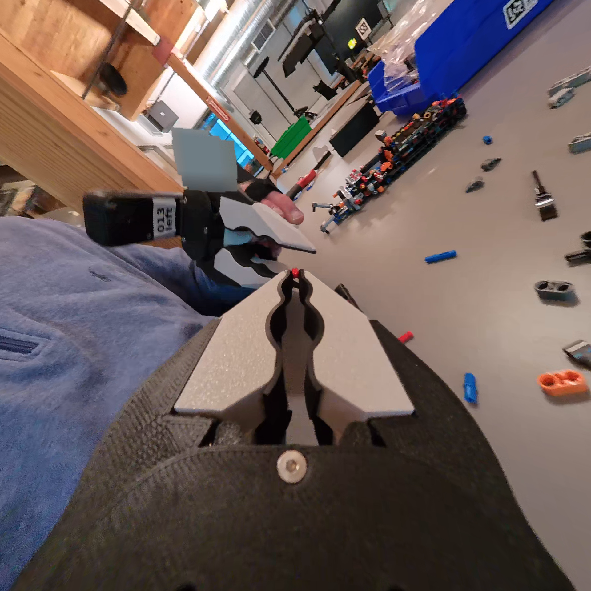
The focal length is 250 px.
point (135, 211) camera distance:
211 mm.
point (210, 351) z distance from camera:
80 mm.
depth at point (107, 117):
3823 mm.
